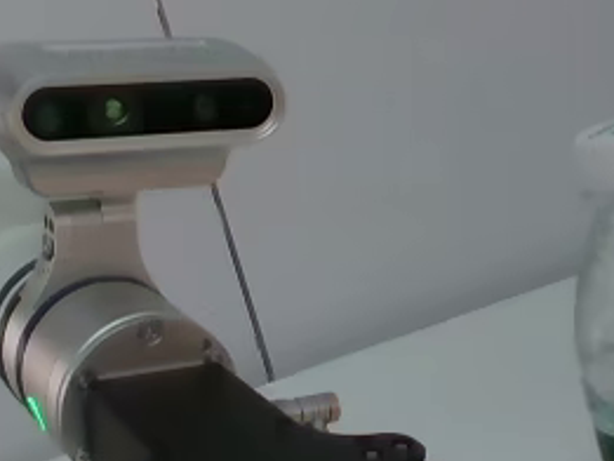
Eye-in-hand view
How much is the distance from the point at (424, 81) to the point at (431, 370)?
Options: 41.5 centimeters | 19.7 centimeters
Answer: 19.7 centimeters
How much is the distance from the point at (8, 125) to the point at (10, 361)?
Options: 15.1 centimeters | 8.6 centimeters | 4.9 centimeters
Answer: 8.6 centimeters
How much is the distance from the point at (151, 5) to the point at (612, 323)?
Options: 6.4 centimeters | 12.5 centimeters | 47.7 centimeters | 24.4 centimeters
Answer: 47.7 centimeters
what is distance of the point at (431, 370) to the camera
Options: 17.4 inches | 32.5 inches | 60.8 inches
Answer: 32.5 inches
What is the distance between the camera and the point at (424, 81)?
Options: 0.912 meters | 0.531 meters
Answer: 0.912 meters
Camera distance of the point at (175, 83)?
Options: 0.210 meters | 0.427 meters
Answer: 0.427 meters
